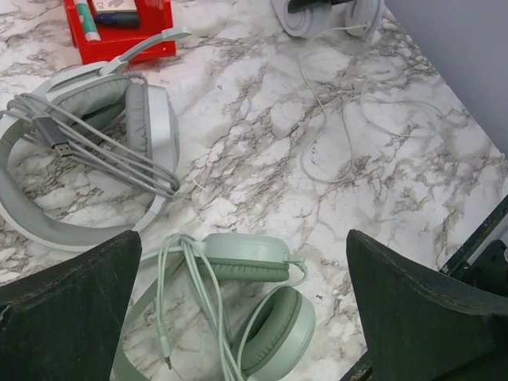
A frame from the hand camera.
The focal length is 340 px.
Operator: If someone looks at this photo as it is, which side, left or right, should they search for the red plastic bin seen at column 150, row 16?
Robot: left
Operator: Someone faces the lens and wants the mint-green headset seen at column 232, row 257. Starting from the USB plug seen at column 47, row 127, which way should they reach, their left or right?
Robot: left
Operator: Suppose the image is a map with north at the top. Is the mint-green headset seen at column 232, row 257 north of the USB plug seen at column 47, row 127?
Robot: no
